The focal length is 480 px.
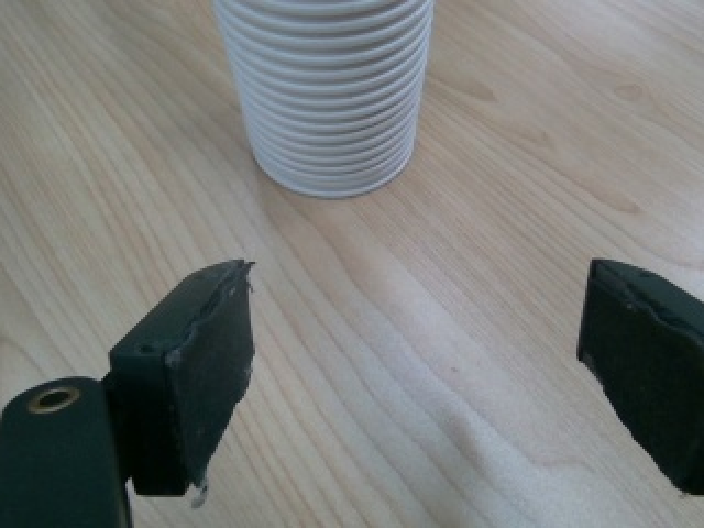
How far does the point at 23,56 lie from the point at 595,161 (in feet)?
0.908

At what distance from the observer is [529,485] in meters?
0.142

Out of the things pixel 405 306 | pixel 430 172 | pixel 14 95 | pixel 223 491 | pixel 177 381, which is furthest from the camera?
pixel 14 95

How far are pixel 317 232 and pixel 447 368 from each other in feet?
0.235

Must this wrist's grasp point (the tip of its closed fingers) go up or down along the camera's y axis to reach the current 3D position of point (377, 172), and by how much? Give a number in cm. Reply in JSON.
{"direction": "up", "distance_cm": 4.5}

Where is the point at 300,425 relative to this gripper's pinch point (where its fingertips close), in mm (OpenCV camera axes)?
(-31, 43, 41)

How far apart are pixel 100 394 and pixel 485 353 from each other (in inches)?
4.95

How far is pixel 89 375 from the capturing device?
0.531ft

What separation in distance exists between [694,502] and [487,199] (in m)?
0.124

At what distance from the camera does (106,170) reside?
0.205 metres

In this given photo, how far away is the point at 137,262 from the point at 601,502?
6.97 inches

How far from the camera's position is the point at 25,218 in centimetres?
19.3

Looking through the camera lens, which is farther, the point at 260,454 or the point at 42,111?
the point at 42,111

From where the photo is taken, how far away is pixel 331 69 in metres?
0.144

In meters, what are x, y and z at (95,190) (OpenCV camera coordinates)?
(-0.104, -0.030, 0.200)

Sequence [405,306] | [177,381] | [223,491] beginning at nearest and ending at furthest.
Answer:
[177,381]
[223,491]
[405,306]

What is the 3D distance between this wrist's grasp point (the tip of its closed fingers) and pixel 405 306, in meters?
0.061

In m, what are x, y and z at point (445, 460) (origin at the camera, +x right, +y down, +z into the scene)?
(0.029, 0.061, 0.146)

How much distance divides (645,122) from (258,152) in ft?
0.586

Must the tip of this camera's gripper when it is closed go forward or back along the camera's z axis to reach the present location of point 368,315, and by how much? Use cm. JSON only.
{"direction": "forward", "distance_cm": 5.9}

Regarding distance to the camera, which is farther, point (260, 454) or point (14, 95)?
point (14, 95)

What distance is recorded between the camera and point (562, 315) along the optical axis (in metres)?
0.169

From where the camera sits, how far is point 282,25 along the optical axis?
133 millimetres

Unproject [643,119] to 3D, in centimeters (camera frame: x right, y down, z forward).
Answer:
(13.8, -6.8, 21.8)

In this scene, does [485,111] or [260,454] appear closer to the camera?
[260,454]

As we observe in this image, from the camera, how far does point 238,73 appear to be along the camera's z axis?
16.3 cm

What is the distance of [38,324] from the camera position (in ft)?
0.562
